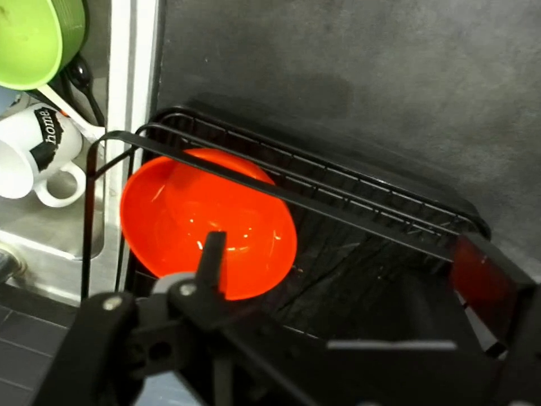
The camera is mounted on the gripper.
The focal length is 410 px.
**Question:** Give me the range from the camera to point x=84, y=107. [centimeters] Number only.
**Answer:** 52.7

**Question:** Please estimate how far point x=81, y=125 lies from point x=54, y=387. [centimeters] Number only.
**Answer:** 50.9

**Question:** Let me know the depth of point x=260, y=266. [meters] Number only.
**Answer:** 0.347

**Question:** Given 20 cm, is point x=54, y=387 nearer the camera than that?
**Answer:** yes

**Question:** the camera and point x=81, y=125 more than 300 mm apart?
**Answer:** yes

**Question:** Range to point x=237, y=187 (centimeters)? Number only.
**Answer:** 34.2

